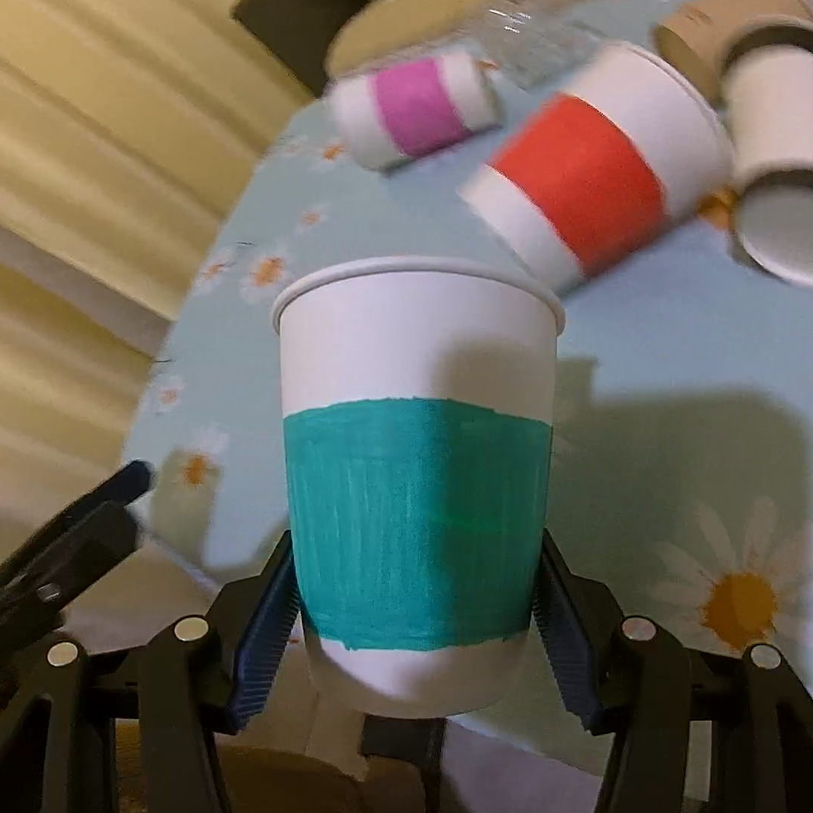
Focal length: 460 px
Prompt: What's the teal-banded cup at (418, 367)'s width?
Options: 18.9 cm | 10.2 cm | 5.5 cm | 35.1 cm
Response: 5.5 cm

